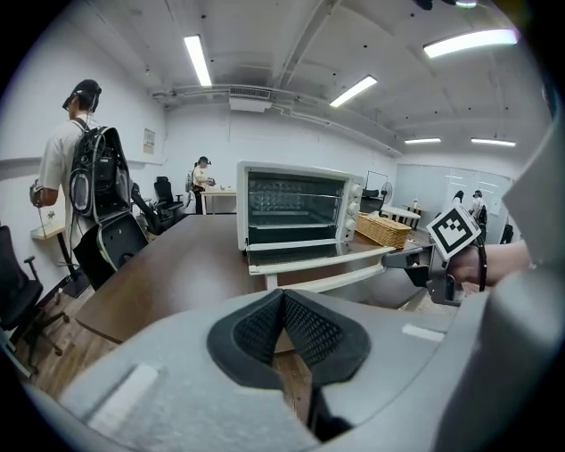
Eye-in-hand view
Which of the two, the white toaster oven at pixel (298, 209) or the spot at pixel (242, 103), is further from the camera? Tell me briefly. Answer: That's the spot at pixel (242, 103).
